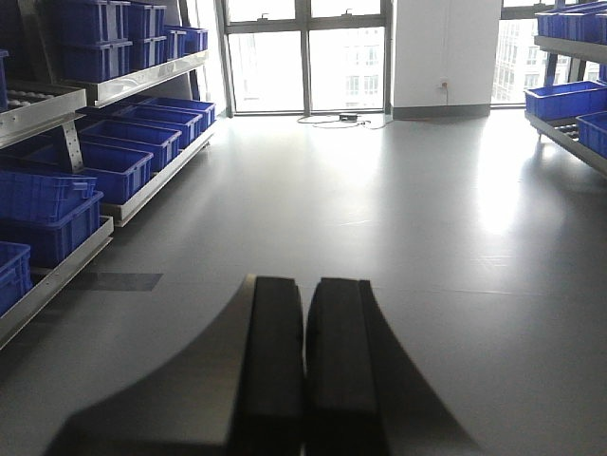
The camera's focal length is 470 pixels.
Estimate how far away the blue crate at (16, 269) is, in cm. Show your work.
Physical size ~ 18.4 cm
Opposite edges: (16, 243), (16, 302)
Apparent size = 302 - 243 = 59 px
Depth = focal length * physical size / apparent size = 470 * 18.4 / 59 = 146.6 cm
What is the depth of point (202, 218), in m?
2.50
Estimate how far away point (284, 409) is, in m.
0.08
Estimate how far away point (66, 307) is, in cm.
176.2
